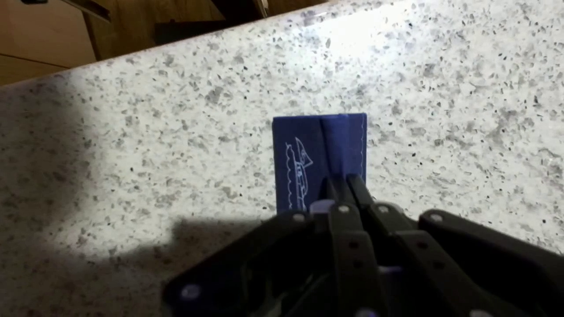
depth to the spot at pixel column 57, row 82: 23 centimeters.
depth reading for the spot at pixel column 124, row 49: 109 centimeters.
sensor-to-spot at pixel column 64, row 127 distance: 23 centimeters.
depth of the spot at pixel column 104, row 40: 108 centimeters.
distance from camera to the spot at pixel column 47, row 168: 23 centimeters.
